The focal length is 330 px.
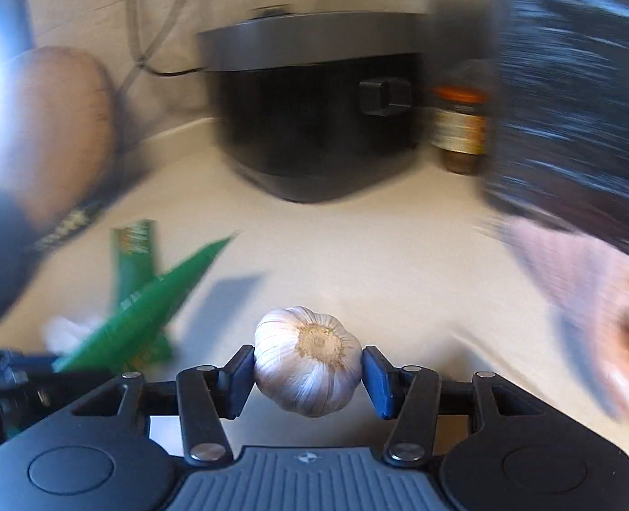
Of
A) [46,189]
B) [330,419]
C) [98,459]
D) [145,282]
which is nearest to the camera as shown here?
[98,459]

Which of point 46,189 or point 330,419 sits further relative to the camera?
point 46,189

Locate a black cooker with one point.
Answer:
(318,116)

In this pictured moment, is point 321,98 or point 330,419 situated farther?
point 321,98

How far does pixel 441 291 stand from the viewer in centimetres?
26.9

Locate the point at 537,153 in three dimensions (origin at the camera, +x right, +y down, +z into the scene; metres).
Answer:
(0.203, -0.096, 0.248)

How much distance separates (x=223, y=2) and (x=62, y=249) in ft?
1.712

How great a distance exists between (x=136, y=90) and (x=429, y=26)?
1.659 feet

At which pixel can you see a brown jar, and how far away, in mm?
(460, 125), 377 mm

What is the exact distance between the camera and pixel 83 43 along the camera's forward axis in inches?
15.37

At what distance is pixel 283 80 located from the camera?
0.985 feet

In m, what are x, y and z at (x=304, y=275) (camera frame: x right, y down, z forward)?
(-0.009, 0.018, 0.304)

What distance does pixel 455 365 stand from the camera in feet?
0.703

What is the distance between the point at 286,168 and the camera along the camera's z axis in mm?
365

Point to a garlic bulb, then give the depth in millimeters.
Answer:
[308,360], 114 millimeters

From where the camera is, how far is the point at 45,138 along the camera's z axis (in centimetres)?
36.5

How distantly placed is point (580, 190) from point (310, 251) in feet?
0.867

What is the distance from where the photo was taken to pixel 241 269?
32.1 centimetres

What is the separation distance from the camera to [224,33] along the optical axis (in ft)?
0.958

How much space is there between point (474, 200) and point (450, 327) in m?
0.195
